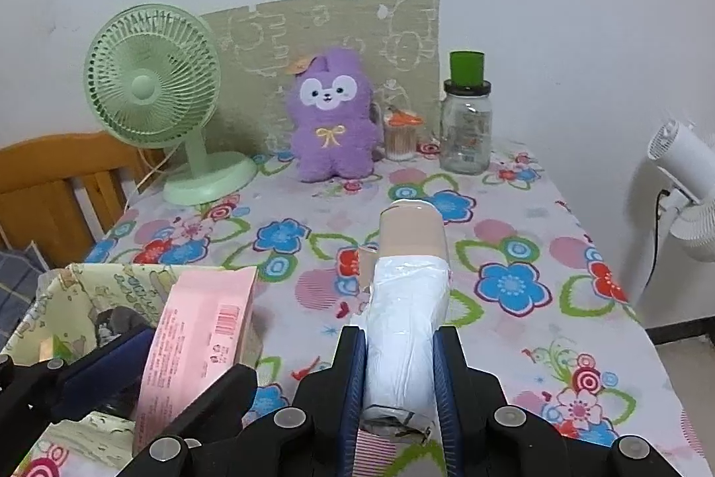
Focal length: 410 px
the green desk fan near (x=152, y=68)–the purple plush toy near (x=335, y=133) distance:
293 millimetres
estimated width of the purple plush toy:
126 millimetres
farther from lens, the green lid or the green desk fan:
The green lid
